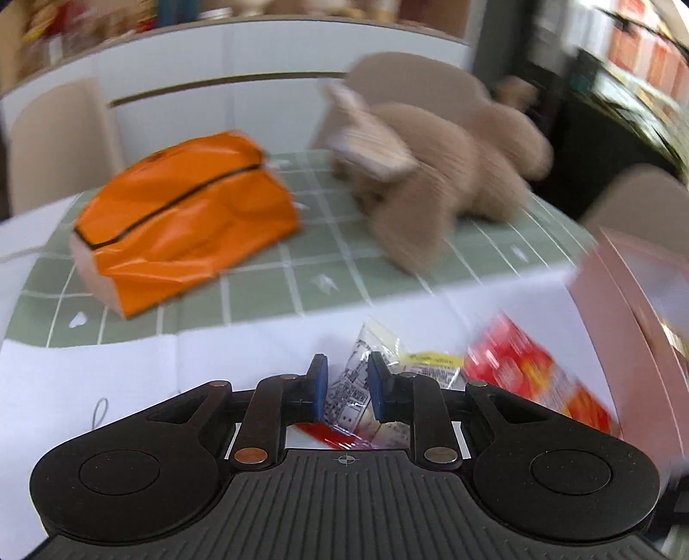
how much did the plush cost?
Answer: Can't tell from a photo.
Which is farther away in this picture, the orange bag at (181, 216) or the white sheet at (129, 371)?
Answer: the orange bag
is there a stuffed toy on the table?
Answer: Yes, a brown plush toy is lying toward the back of the table.
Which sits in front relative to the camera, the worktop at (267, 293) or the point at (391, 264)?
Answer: the worktop at (267, 293)
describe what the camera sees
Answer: A black gripper reaches over a table with a white and green checked covering, holding an orange bag, a brown plush toy, some shiny snack-like packets and a pink container at the right edge, with chairs and a white counter behind.
